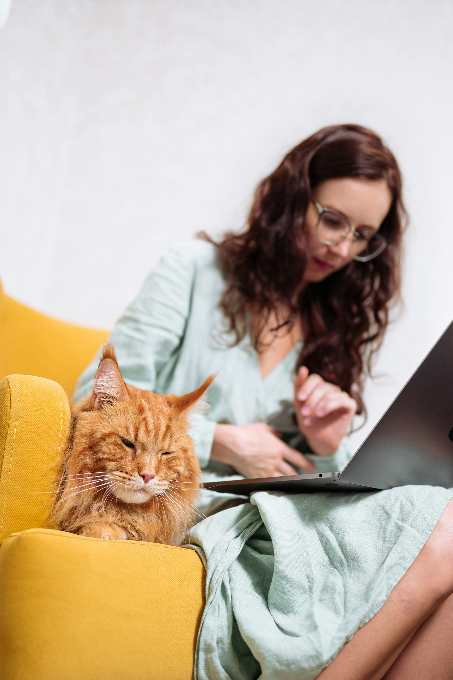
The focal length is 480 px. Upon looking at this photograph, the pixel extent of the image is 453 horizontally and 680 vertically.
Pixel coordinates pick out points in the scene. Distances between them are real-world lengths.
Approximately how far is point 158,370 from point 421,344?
3.91ft

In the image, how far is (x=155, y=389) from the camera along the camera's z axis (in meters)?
1.35

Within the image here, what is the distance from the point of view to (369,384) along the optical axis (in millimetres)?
2027

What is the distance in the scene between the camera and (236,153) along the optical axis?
2045 mm

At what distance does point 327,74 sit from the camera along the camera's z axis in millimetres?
1972

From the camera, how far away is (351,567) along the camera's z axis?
2.37 feet

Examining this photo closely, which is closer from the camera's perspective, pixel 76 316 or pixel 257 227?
pixel 257 227

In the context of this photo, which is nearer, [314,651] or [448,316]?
[314,651]

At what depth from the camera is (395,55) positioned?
1.91 meters

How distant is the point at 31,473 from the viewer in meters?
0.70

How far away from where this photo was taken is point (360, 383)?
65.0 inches

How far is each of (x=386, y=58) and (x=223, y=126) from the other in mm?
696

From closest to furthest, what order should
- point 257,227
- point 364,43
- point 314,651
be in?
1. point 314,651
2. point 257,227
3. point 364,43

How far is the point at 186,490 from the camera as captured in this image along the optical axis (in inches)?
32.1

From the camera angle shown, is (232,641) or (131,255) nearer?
(232,641)

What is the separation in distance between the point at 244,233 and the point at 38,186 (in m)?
1.00

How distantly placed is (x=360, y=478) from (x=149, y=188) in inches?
67.2

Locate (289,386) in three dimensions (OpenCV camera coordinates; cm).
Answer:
(19, 14, 146)

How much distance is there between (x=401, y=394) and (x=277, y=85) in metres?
1.72

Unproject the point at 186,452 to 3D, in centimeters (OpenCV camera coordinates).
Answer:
(-7, 19, 81)

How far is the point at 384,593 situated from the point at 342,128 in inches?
50.5

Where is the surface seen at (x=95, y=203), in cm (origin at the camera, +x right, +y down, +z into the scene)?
(-57, -60, 211)

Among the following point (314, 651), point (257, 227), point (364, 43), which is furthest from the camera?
point (364, 43)
